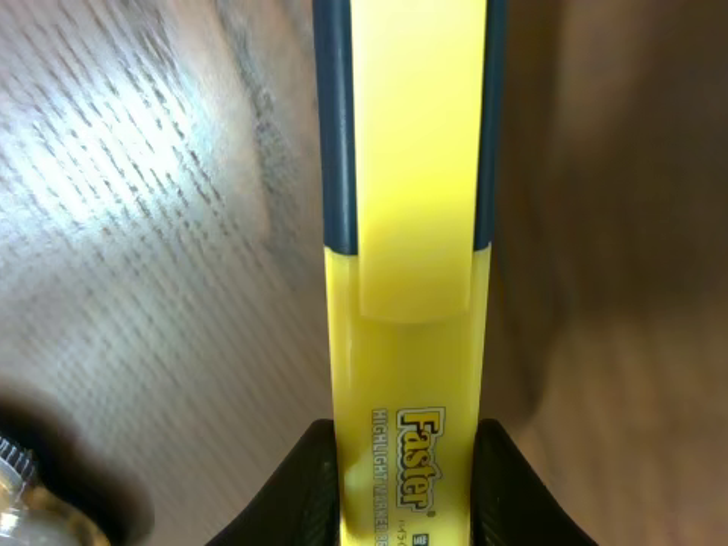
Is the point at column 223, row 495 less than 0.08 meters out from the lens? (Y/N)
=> N
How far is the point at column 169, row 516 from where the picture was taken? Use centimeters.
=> Roughly 14.8 centimeters from the viewpoint.
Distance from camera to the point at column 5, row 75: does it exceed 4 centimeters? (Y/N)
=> Y
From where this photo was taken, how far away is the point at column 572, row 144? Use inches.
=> 3.9 inches from the camera.
